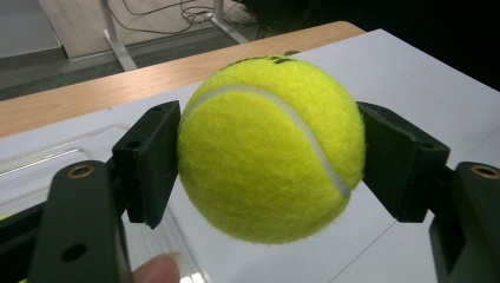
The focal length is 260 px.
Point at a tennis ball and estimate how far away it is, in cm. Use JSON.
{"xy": [271, 139], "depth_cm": 7.7}
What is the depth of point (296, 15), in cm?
168.5
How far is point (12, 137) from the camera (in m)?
0.28
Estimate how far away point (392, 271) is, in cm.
22.7
